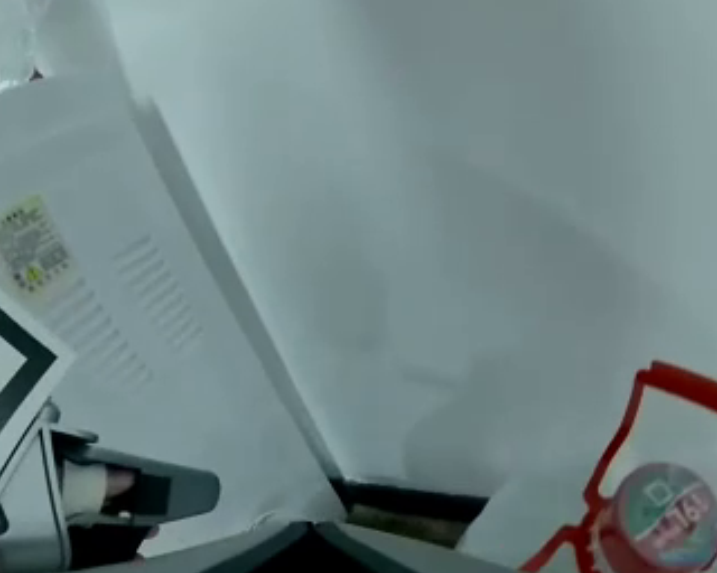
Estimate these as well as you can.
1. Taking 700 millimetres as the threshold, is the spot at pixel [187, 137] beyond it from the camera? Yes or no?
No
2. I want to know how far the spot at pixel [283, 88] is from the camera. No need to be exact.
It's about 273 millimetres away.
3. Verify: the spot at pixel [536, 480] has smaller depth from the camera than the spot at pixel [299, 83]. Yes or no?
No
